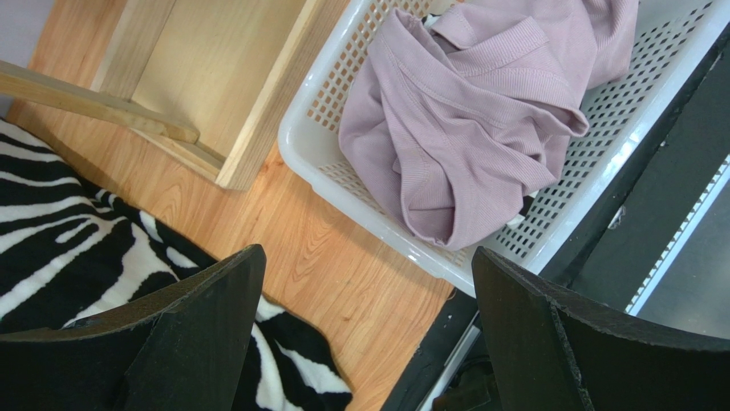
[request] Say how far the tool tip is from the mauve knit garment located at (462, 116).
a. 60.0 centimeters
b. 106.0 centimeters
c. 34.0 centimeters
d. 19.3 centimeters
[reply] d. 19.3 centimeters
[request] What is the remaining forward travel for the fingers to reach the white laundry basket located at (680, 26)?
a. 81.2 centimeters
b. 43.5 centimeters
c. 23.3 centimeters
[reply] c. 23.3 centimeters
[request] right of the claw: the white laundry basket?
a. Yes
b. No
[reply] a. Yes
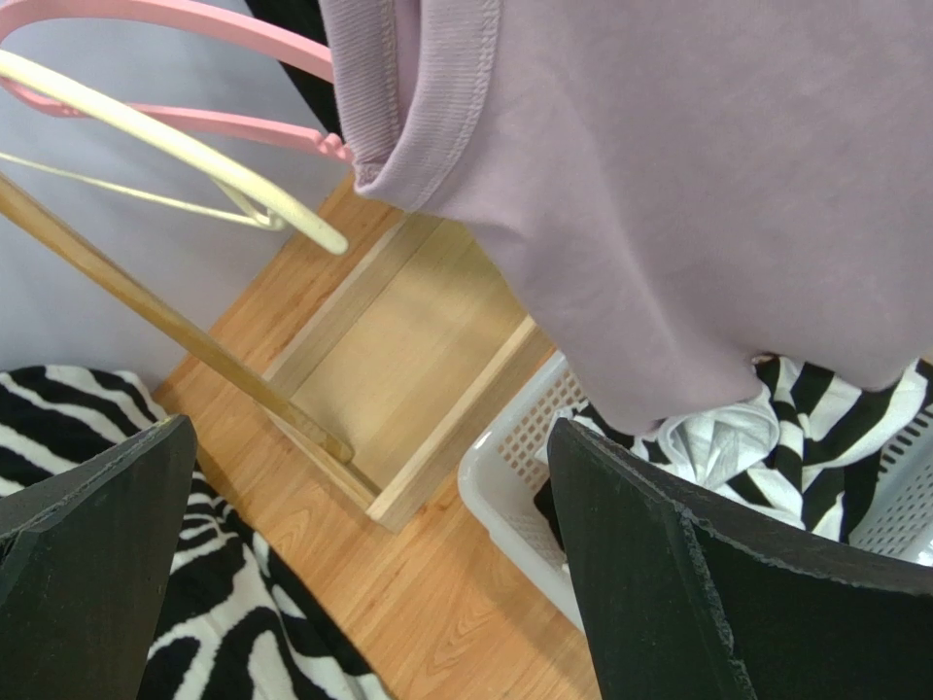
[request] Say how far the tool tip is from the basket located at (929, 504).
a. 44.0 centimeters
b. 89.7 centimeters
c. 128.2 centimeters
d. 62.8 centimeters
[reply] a. 44.0 centimeters
